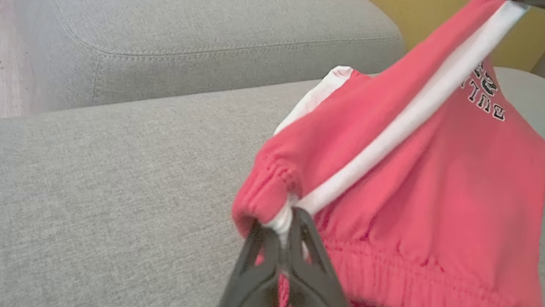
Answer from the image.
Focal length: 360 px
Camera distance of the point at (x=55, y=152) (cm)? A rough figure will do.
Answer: 22
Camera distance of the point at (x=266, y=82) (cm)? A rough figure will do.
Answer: 49
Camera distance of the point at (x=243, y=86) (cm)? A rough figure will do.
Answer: 48
